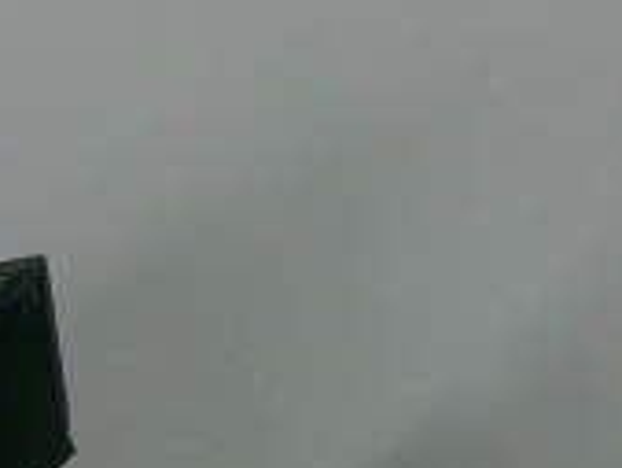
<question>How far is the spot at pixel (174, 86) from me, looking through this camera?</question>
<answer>8.4 inches</answer>
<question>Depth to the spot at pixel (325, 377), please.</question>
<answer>6.5 inches</answer>
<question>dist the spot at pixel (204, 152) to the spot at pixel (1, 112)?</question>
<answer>2.2 inches</answer>
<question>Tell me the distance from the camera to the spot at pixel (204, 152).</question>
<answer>7.8 inches</answer>
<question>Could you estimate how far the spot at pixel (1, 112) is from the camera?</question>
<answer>8.4 inches</answer>
